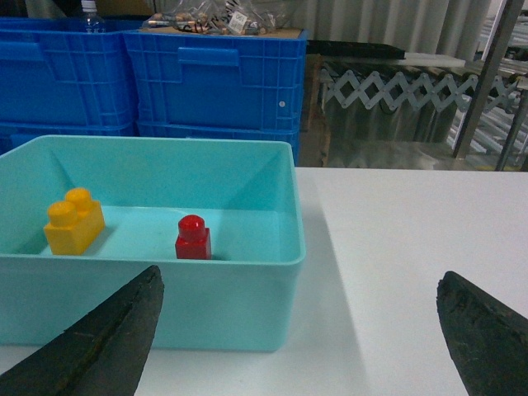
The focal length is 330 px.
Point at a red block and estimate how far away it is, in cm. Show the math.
Location: (194, 238)
Endpoints: (177, 237), (209, 237)
Apparent span = 209 − 177 = 32 px
Physical span ≈ 3.1 cm
Distance = focal length × physical span ÷ apparent span = 330 × 3.1 ÷ 32 = 32.0 cm
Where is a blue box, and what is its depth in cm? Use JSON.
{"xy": [248, 306], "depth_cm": 22.9}
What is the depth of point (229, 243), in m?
0.38
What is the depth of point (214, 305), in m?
0.23
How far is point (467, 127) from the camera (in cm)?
125.9
